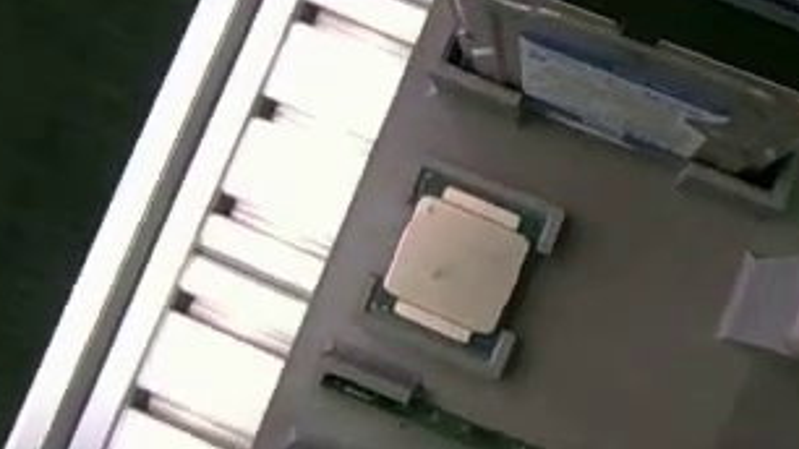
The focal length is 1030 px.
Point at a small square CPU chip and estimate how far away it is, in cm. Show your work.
Position in the image: (455, 262)
Opposite edges: (395, 248), (512, 295)
Size in the image = sqrt((512 - 395)**2 + (295 - 248)**2) = 126 px
Actual size ~ 4.4 cm
Depth = focal length * actual size / size in the image = 1030 * 4.4 / 126 = 36.0 cm
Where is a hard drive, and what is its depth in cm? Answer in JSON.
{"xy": [674, 90], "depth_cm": 26.1}
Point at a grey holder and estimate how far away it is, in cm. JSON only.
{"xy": [674, 364], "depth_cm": 37.1}
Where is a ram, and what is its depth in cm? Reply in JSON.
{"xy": [510, 447], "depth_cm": 36.2}
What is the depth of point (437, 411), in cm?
36.7
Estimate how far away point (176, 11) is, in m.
1.261
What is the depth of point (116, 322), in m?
0.398
